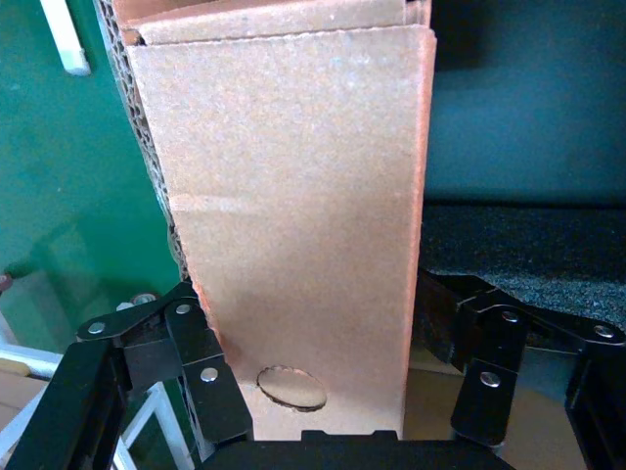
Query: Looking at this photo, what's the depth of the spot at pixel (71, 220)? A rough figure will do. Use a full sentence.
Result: The z-distance from the camera to the spot at pixel (71, 220) is 105 centimeters.
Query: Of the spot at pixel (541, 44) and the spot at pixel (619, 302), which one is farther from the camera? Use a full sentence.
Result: Of the spot at pixel (619, 302) and the spot at pixel (541, 44), the more distant from the viewpoint is the spot at pixel (541, 44).
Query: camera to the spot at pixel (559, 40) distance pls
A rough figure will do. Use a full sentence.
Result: The camera is separated from the spot at pixel (559, 40) by 31 centimeters.
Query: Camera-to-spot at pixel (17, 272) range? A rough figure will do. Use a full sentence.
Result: Along the camera's viewing axis, the spot at pixel (17, 272) is 128 centimeters out.
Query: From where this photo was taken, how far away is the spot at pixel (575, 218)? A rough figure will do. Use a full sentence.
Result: From the lens, the spot at pixel (575, 218) is about 34 centimeters away.
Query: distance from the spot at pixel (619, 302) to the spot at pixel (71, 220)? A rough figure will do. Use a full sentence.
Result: The 3D distance between the spot at pixel (619, 302) and the spot at pixel (71, 220) comes to 112 centimeters.
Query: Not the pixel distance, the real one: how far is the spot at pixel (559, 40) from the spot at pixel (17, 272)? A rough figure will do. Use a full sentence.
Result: The Euclidean distance from the spot at pixel (559, 40) to the spot at pixel (17, 272) measures 149 centimeters.
